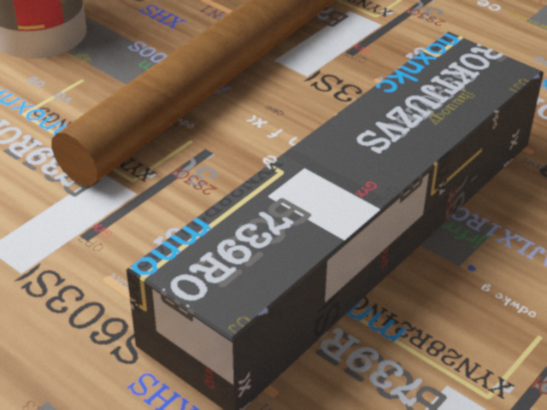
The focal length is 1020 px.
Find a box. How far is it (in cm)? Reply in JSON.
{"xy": [328, 219], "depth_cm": 34.2}
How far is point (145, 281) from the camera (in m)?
0.321
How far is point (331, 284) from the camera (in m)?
0.340
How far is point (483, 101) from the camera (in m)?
0.392
